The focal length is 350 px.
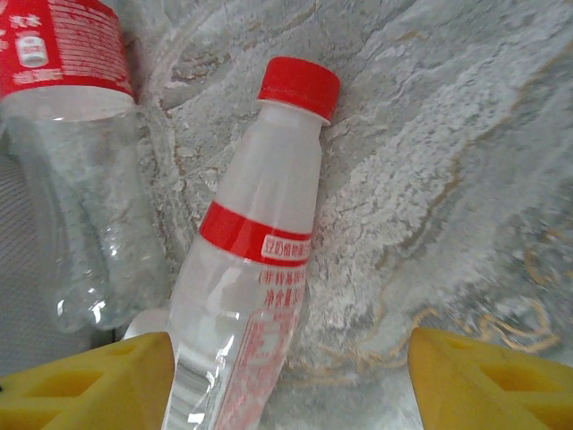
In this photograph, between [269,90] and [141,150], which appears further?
[141,150]

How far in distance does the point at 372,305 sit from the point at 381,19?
0.117 m

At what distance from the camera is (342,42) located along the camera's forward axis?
5.67 inches

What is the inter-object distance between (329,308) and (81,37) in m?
0.173

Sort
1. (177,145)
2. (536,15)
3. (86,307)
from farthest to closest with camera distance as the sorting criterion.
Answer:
(177,145) → (86,307) → (536,15)

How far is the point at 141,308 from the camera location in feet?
0.610

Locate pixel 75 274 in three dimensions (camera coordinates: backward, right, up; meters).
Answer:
(-0.168, -0.103, -0.029)

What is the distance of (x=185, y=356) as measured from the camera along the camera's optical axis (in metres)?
0.132

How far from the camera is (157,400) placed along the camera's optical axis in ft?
0.274

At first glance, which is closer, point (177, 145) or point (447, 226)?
point (447, 226)

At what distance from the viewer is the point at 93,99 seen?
0.173 meters

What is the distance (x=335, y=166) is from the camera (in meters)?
0.153

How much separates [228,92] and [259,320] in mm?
112

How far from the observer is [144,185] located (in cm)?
21.0

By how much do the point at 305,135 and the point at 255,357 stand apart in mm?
84

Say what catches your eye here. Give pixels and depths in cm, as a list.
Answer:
- red-capped bottle (260, 260): 12.6 cm

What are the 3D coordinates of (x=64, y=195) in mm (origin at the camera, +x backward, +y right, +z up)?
(-167, -108, 9)

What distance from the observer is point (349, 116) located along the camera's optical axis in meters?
0.147
